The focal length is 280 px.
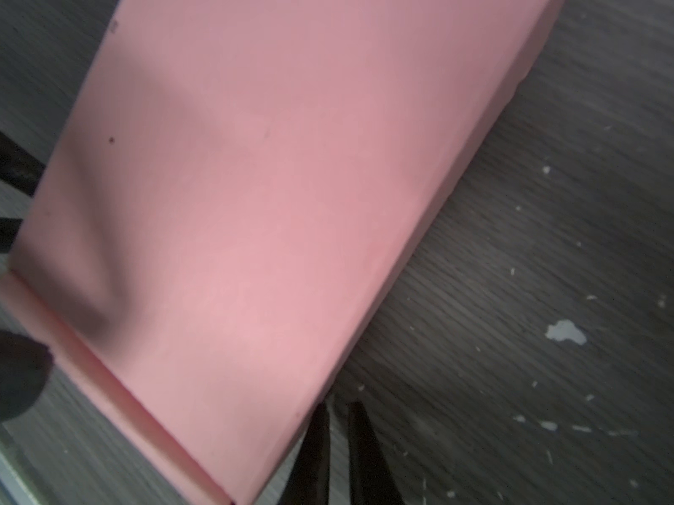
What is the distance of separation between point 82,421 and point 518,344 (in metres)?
0.188

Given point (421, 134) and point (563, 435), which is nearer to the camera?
point (421, 134)

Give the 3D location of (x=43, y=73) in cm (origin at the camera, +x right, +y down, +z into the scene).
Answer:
(-14.6, -8.4, 14.3)

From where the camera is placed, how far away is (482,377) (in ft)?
0.310

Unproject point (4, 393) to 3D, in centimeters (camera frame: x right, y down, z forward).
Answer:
(-6.8, 2.7, 5.8)

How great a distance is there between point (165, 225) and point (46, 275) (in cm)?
4.3

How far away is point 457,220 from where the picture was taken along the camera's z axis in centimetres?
9.8

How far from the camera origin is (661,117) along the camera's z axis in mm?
86

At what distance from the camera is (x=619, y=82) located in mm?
89

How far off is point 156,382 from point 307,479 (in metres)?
0.046

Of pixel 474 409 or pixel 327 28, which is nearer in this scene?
pixel 327 28

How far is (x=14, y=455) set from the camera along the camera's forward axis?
0.464 feet

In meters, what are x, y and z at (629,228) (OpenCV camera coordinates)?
(0.091, -0.007, 0.087)

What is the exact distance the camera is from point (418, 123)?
0.065 meters

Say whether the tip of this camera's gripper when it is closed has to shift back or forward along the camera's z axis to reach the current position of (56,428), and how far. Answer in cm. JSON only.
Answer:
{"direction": "forward", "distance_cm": 4.1}

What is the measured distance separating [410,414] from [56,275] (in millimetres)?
120

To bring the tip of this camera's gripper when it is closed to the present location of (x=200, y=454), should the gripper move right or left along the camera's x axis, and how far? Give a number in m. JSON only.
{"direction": "left", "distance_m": 0.034}

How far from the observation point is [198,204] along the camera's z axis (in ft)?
0.253

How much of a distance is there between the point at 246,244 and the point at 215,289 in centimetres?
1.4

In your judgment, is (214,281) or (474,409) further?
(474,409)

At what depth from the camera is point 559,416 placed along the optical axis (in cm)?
8.9

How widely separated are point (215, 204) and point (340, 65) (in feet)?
0.152

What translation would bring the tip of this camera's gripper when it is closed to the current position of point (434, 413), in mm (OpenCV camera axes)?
(34, 1, 4)

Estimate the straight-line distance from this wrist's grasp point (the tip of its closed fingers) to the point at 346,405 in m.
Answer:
0.011

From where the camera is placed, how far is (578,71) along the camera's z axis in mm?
91
